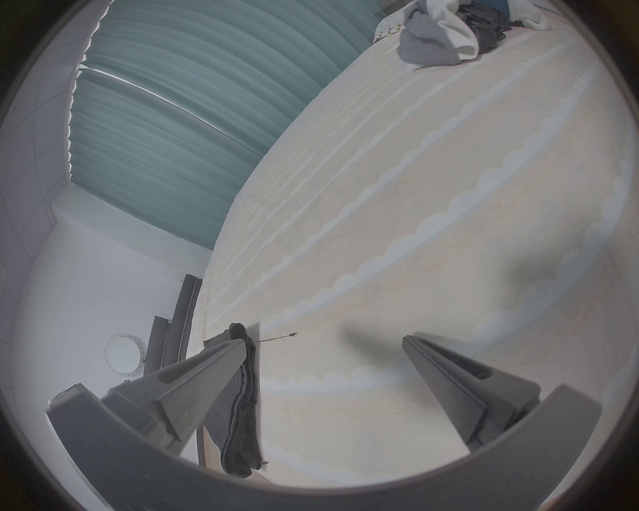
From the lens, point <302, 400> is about 12.8 centimeters away.
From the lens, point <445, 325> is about 8.1 centimeters away.
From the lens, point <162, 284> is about 170.7 centimeters away.
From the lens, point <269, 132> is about 125.9 centimeters away.
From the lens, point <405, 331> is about 9.7 centimeters away.
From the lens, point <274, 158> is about 69.0 centimeters away.
